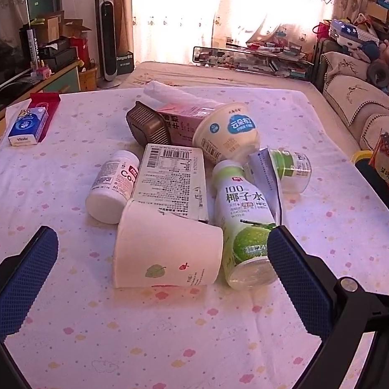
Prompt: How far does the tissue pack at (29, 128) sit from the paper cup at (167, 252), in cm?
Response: 32.4 cm.

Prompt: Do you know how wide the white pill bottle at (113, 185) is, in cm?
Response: 4.2 cm.

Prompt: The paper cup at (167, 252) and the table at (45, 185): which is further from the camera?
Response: The table.

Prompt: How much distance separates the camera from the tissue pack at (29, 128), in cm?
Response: 38.9 cm.

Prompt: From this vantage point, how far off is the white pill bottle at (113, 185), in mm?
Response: 259 mm.

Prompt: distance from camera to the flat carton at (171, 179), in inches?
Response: 11.3 in.

